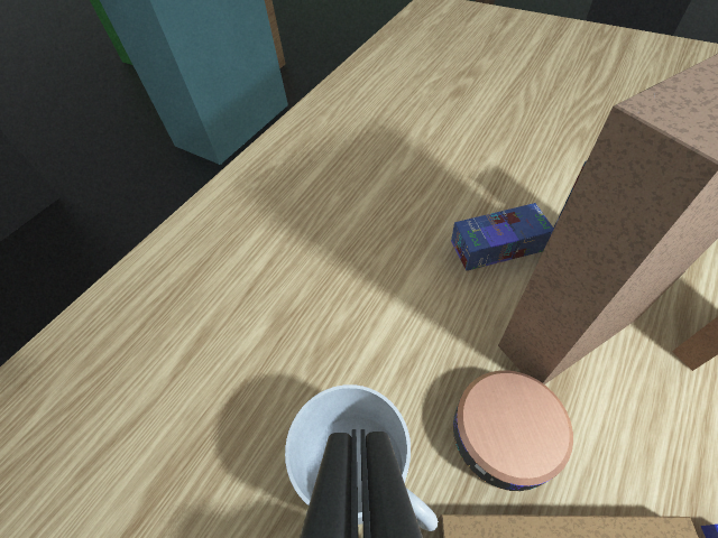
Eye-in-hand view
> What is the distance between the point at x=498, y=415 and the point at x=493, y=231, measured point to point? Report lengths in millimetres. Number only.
188
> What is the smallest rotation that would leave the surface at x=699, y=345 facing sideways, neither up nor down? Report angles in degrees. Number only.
0
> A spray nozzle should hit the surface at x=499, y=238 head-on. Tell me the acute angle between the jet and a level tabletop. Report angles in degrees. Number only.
89
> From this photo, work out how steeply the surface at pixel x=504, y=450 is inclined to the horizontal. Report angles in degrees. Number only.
0
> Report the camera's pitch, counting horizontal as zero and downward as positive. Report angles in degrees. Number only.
54
